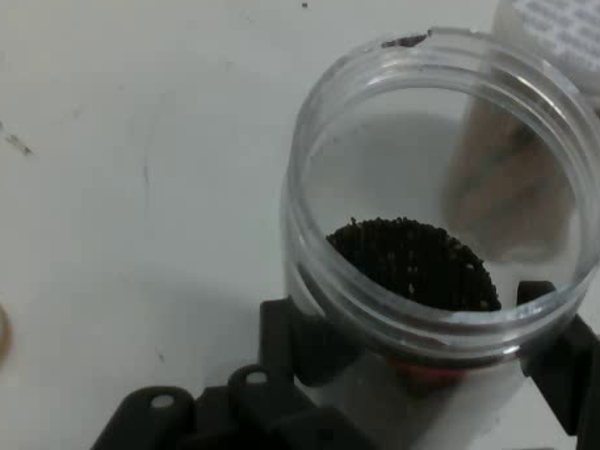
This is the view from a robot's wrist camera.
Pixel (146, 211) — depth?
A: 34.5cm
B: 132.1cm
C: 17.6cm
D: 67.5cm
A: 34.5cm
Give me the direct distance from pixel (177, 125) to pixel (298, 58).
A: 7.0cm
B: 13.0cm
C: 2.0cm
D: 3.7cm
A: 7.0cm
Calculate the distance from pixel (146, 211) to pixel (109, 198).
1.8cm
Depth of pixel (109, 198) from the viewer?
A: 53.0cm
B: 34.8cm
B: 34.8cm
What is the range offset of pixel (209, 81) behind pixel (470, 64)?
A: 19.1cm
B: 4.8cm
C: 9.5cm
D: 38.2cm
A: 19.1cm
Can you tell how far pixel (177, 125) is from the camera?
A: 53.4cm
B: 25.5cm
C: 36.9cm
C: 36.9cm
